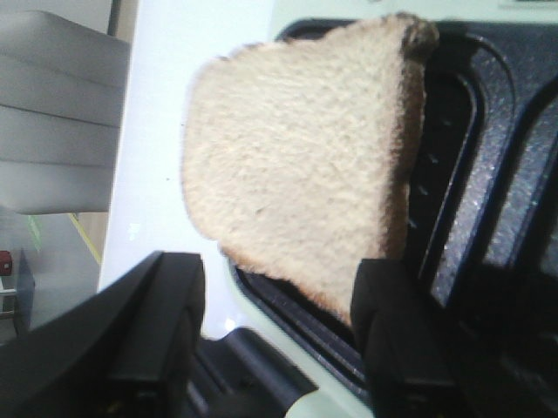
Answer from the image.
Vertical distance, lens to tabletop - 18.6 centimetres
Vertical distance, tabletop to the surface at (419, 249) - 5.1 centimetres
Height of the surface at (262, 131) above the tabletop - 6.8 centimetres
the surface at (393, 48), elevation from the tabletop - 7.0 centimetres
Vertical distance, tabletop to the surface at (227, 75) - 7.1 centimetres
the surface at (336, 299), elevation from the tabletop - 6.3 centimetres
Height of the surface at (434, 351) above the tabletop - 11.2 centimetres
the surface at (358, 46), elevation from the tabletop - 7.0 centimetres
